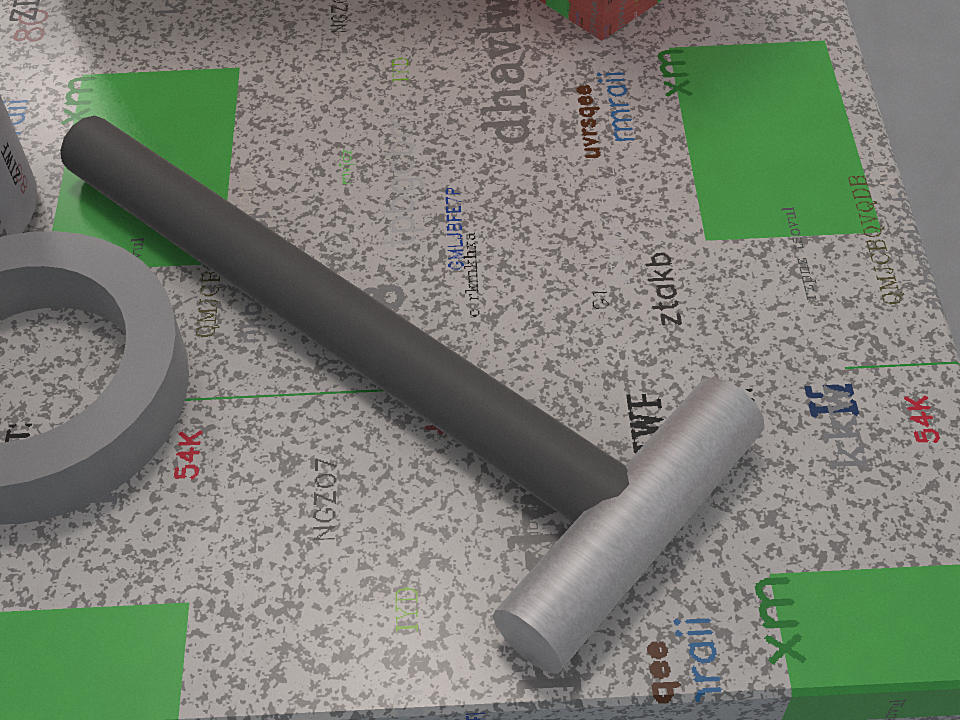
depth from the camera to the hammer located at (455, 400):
444 mm
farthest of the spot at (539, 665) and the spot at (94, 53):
The spot at (94, 53)
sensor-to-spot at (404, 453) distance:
460 mm
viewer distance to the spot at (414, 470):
455 mm
